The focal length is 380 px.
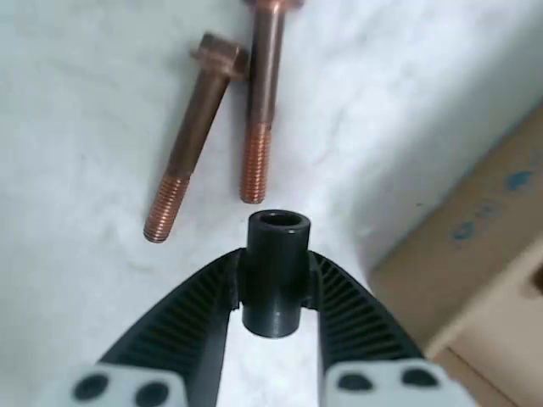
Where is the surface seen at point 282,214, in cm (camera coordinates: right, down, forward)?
(0.1, 0.3, 12.5)

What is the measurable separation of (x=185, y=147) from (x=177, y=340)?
0.063 m

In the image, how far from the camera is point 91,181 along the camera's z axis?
13.6 centimetres

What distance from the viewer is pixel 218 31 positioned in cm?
12.4

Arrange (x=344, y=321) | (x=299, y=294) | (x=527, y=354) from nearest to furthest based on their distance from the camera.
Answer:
(x=344, y=321), (x=299, y=294), (x=527, y=354)

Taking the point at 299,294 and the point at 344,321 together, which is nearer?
the point at 344,321

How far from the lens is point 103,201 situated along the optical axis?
0.455ft

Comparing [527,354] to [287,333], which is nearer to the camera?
[287,333]

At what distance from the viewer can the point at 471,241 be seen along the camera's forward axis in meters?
0.116

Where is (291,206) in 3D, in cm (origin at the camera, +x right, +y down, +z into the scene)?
(0.4, 0.1, 14.3)

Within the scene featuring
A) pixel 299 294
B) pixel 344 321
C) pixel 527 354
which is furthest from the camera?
pixel 527 354

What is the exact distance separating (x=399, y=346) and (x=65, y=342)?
0.132 m

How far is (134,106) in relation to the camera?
0.130 metres

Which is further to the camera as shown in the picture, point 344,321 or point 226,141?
point 226,141

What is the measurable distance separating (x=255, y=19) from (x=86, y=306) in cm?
12.2

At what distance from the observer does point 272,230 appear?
111mm

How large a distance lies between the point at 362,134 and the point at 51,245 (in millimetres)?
121

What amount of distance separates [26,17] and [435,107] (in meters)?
0.138

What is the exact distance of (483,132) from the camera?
13.9 cm

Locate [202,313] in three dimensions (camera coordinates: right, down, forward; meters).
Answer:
(-0.020, 0.028, 0.098)

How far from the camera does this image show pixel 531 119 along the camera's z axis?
0.130 m

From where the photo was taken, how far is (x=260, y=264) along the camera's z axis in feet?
0.379

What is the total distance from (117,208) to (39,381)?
83 millimetres
